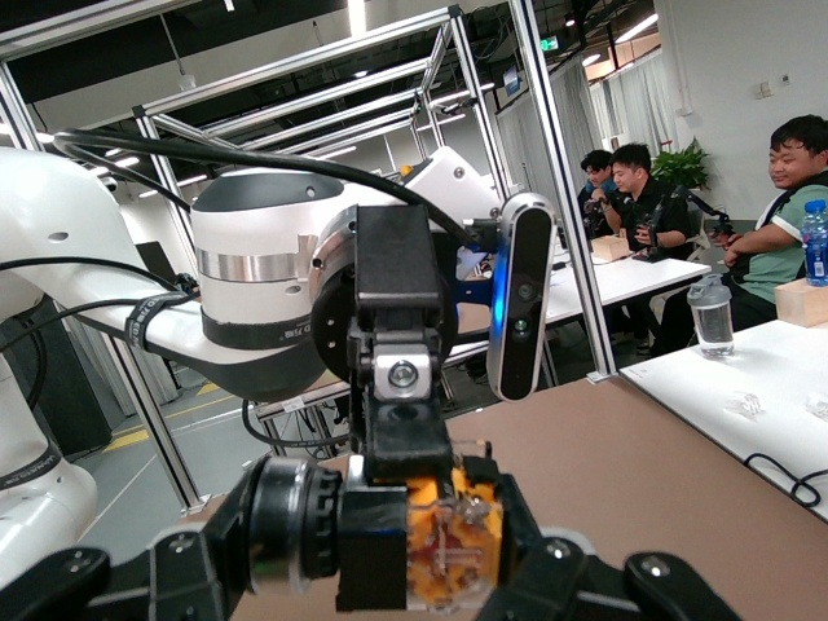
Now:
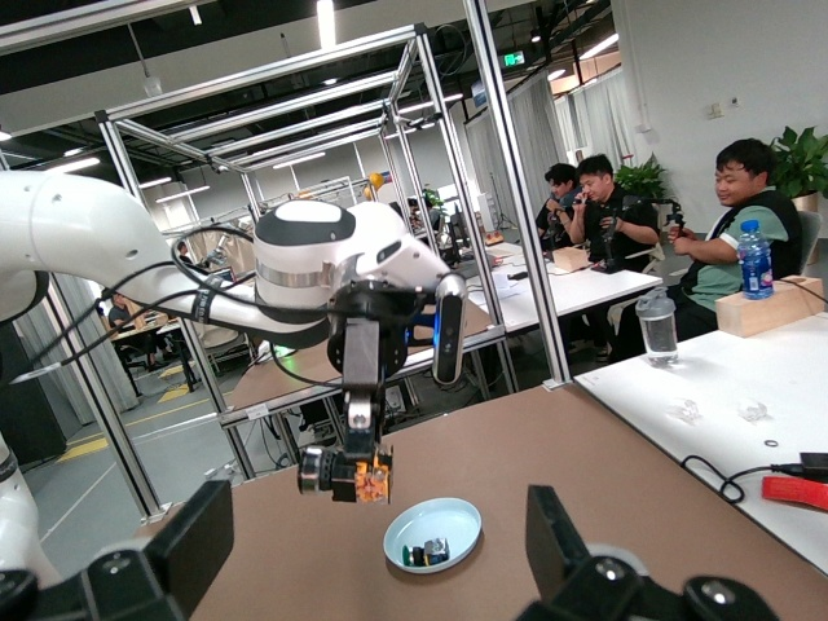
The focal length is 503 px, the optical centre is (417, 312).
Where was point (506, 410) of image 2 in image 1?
[547, 404]
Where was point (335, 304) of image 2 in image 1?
moved
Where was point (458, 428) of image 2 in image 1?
[498, 423]
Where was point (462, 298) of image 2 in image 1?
moved
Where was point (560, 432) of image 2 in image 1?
[608, 427]
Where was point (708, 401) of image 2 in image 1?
[770, 395]
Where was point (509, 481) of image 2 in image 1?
[555, 479]
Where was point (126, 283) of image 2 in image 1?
moved
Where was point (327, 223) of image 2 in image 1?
moved
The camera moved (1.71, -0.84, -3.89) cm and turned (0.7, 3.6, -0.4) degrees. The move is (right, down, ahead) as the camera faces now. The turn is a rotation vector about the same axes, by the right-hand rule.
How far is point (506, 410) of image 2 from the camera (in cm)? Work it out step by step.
Match in image 1: (547, 404)
Lens distortion: small
Without the rotation = (547, 404) rotated by (-0.7, -3.6, 0.4) degrees = (513, 410)
Disparity in x = 513 - 506 = 7 px, too small to triangulate
Depth ~ 133.3 cm
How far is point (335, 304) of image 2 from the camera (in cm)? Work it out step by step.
Match in image 1: it moved, so can't triangulate
Depth ~ 55.8 cm
